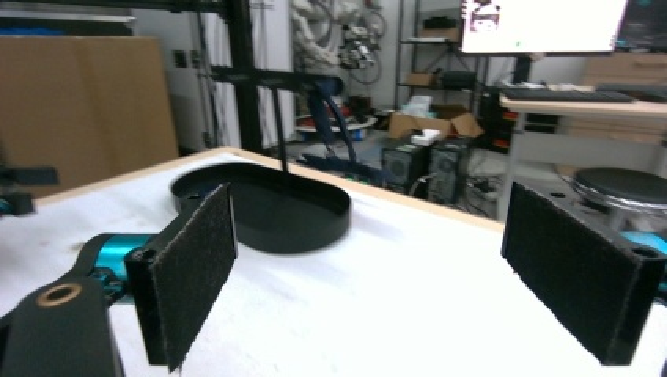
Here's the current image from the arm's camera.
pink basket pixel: Not in frame.
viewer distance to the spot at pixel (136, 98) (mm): 1823
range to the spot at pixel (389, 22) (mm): 3314
